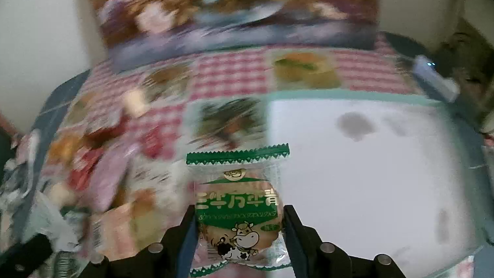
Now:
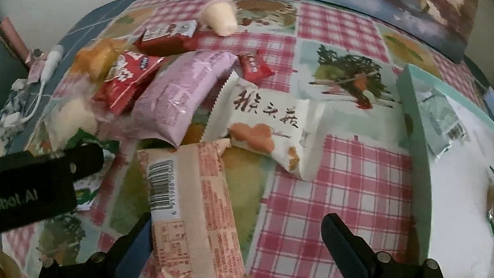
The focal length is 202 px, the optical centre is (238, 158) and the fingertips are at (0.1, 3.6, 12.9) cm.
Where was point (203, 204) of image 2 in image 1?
[114, 242]
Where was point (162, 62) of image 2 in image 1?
[99, 154]
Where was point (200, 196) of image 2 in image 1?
[112, 238]
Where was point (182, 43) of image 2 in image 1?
[110, 133]
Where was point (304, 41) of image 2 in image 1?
[191, 104]
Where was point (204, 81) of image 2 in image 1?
[117, 168]
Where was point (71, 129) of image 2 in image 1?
[60, 204]
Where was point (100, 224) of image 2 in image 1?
[86, 257]
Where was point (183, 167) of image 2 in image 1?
[106, 223]
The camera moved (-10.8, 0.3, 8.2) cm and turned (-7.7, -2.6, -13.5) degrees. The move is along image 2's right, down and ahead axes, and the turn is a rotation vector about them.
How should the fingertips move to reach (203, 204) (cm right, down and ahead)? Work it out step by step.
In image 1: (114, 242)
Lens distortion: too large to triangulate
Depth ≈ 10.8 cm
Right of the camera = (x - centre x) * depth / focal length = (203 - 238) * 10.8 / 202 = -1.9 cm
Down from the camera = (y - centre y) * depth / focal length = (204 - 158) * 10.8 / 202 = 2.5 cm
Offset = (right, down, depth) - fingertips = (-1.9, 2.5, 10.8) - (0.1, 3.6, 12.9) = (-2.0, -1.1, -2.1) cm
Between the fingers? maybe
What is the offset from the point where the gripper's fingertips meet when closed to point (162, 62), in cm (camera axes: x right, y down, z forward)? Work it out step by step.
In image 1: (99, 154)
Lens distortion: too large to triangulate
Depth ≈ 16.2 cm
Right of the camera ≈ -7.1 cm
Down from the camera ≈ -8.8 cm
Offset = (right, down, depth) - fingertips = (-7.1, -8.8, 16.2) - (0.1, 3.6, 12.9) = (-7.2, -12.4, 3.3) cm
Between the fingers? no
